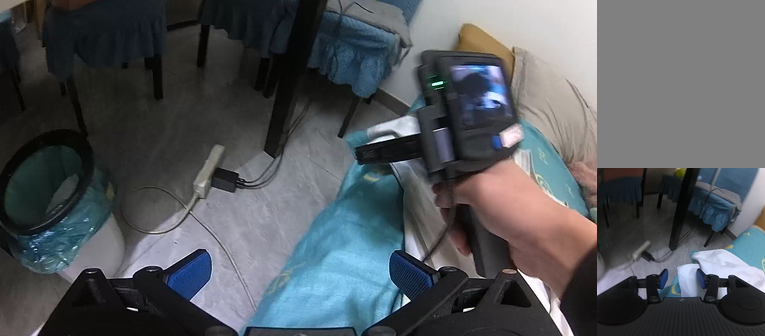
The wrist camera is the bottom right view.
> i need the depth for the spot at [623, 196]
About 60.5 centimeters.
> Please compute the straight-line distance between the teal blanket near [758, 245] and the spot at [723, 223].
Just about 34.2 centimeters.
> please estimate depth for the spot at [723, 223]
Roughly 61.6 centimeters from the viewpoint.
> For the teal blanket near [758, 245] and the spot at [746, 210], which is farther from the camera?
My answer is the spot at [746, 210].
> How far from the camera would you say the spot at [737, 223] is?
Estimated at 84.3 centimeters.
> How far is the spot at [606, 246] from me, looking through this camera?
That's 60.9 centimeters.
